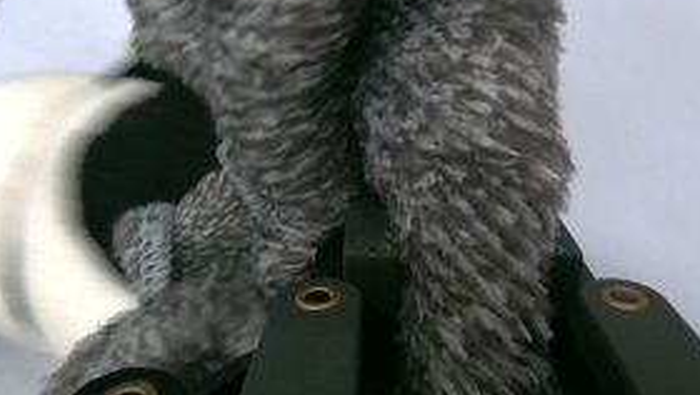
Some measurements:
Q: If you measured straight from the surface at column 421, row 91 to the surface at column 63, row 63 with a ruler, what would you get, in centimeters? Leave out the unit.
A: 40.6
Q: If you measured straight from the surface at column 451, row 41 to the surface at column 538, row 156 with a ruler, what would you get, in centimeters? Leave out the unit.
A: 2.0
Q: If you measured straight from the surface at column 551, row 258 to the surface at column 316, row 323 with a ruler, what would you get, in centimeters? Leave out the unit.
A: 3.4
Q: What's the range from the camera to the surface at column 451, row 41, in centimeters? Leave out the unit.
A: 7.6
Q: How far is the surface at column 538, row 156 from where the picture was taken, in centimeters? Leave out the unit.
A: 7.4
